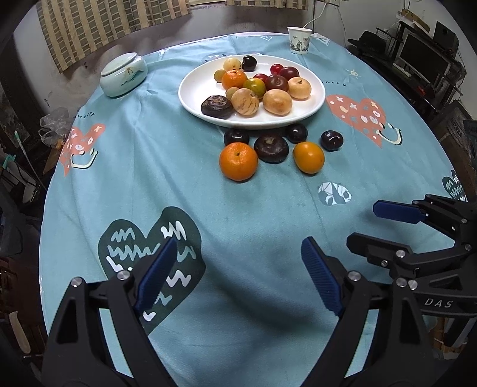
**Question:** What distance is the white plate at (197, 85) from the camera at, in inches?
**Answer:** 12.1 inches or so.

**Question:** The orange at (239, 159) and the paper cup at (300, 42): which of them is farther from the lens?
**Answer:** I'd go with the paper cup.

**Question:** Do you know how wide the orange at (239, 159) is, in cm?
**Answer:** I'd put it at 4.4 centimeters.

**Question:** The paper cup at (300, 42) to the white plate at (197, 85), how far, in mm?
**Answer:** It's about 339 millimeters.

